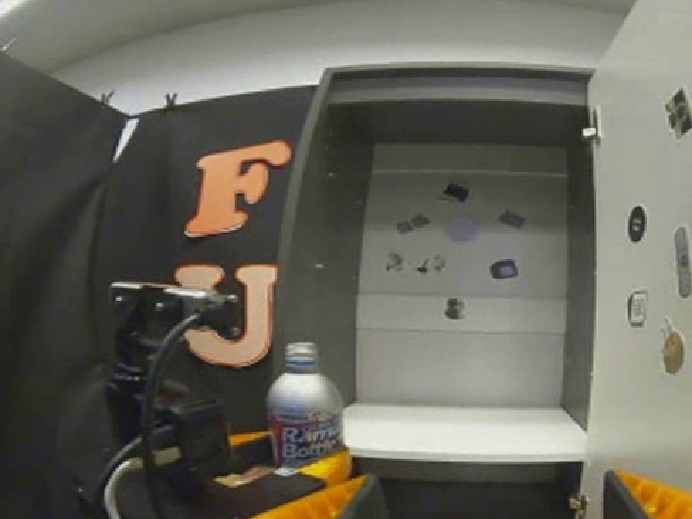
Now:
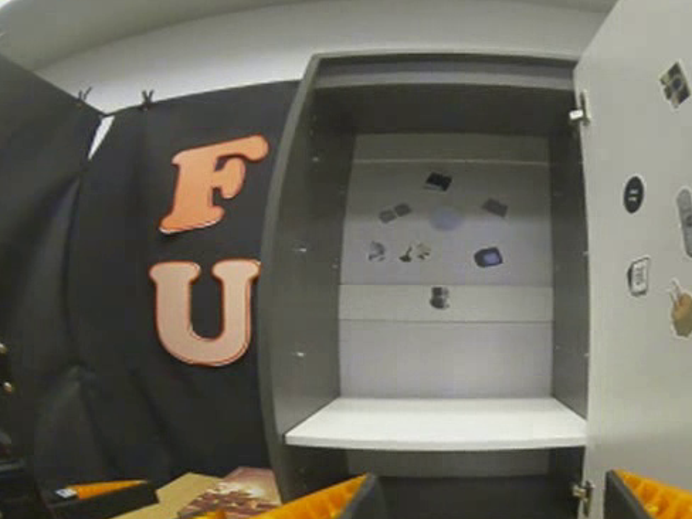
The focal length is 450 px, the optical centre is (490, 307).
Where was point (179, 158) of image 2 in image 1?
[203, 162]
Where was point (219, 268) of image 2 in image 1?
[242, 272]
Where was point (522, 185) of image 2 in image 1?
[539, 196]
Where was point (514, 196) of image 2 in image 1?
[531, 208]
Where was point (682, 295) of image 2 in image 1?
[673, 334]
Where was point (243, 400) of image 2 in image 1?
[261, 403]
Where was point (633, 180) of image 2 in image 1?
[637, 209]
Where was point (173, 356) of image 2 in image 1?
[197, 356]
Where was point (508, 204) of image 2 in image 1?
[525, 216]
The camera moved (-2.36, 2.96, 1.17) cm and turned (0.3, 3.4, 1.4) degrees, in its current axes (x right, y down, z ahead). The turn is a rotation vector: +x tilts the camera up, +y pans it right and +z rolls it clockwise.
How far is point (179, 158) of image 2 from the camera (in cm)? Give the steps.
Same point in image 1: (203, 162)
Lens distortion: too large to triangulate
Depth ≈ 94.2 cm
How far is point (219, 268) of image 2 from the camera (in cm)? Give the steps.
Same point in image 1: (242, 272)
Lens distortion: too large to triangulate
Depth ≈ 93.8 cm
